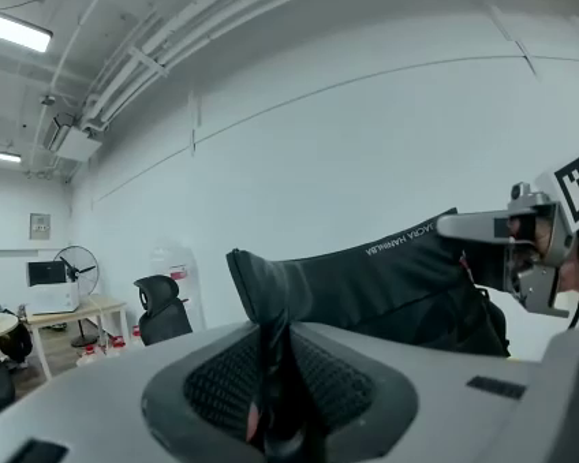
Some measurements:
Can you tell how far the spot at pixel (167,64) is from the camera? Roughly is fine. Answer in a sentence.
The camera is separated from the spot at pixel (167,64) by 1.2 m.
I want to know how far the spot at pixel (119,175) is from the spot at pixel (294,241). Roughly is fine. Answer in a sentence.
The direct distance between the spot at pixel (119,175) and the spot at pixel (294,241) works out to 2.7 m.
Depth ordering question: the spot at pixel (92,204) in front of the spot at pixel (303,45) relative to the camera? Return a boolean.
False
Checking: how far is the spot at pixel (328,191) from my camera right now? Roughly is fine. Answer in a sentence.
Along the camera's viewing axis, the spot at pixel (328,191) is 1.1 m out.
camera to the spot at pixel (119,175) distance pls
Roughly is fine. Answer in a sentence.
In this image, the depth of the spot at pixel (119,175) is roughly 2.2 m.
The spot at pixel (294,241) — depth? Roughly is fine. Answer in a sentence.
The distance from the camera to the spot at pixel (294,241) is 1.2 m.
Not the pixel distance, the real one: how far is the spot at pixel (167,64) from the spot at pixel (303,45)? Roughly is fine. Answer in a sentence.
The real-world distance between the spot at pixel (167,64) and the spot at pixel (303,45) is approximately 1.1 m.
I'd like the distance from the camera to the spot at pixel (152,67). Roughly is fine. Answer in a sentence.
The picture puts the spot at pixel (152,67) at a depth of 1.2 m.
